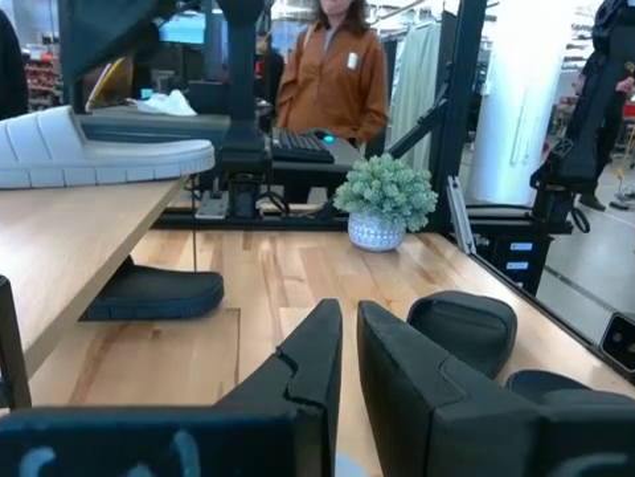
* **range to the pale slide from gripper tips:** 40 centimetres.
